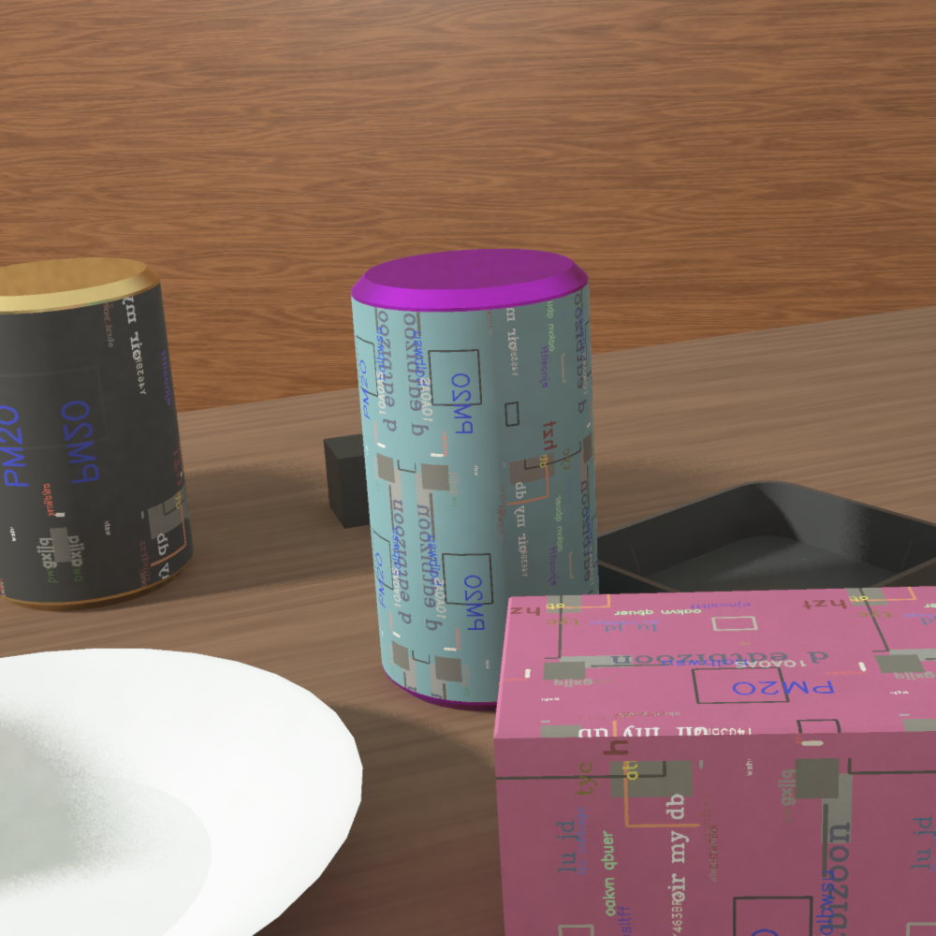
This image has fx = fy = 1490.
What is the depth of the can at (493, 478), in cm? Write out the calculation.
Physical span ≈ 6.4 cm
Endpoints: (368, 489), (595, 470)
Span in pixels = √((595 - 368)² + (489 - 470)²) = 228 px
Distance from the camera = focal length · physical span / span in pixels = 1490 · 6.4 / 228 = 41.8 cm
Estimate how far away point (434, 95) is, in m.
2.978
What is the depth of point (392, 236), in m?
3.094
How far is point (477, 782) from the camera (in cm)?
38.7
